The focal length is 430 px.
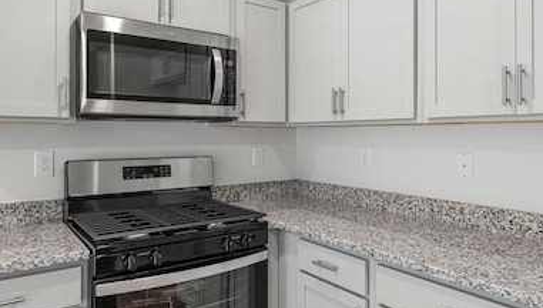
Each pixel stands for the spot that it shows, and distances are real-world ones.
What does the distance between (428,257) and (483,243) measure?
14.0 inches

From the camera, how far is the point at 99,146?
2286 mm

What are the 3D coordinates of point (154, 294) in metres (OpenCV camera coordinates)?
(-0.47, 0.56, 1.80)

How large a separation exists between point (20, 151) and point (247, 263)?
1.20 m

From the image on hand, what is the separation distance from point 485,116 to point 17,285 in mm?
1816

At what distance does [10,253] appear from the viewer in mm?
1607

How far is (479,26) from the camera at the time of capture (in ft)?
5.33

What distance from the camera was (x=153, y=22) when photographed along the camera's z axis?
6.70 feet

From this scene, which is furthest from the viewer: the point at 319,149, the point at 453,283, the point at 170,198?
the point at 319,149

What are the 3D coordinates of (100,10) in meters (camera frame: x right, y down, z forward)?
(-0.77, -0.65, 1.92)

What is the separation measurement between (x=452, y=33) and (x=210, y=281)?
1492 mm

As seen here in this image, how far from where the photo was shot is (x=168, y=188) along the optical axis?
96.2 inches

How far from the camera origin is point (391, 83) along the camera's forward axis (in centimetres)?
198

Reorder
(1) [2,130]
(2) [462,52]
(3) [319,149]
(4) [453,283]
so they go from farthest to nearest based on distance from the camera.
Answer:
(3) [319,149], (1) [2,130], (2) [462,52], (4) [453,283]

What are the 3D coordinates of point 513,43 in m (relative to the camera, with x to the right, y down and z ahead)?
(0.89, -0.41, 1.52)

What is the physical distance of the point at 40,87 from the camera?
1.83 metres

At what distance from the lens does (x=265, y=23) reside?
8.20 ft

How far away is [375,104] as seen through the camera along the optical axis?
207cm

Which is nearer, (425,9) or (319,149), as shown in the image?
(425,9)

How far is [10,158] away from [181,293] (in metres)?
1.03

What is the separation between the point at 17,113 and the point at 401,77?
1651mm

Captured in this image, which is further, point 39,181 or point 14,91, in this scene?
point 39,181

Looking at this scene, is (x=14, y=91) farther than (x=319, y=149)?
No
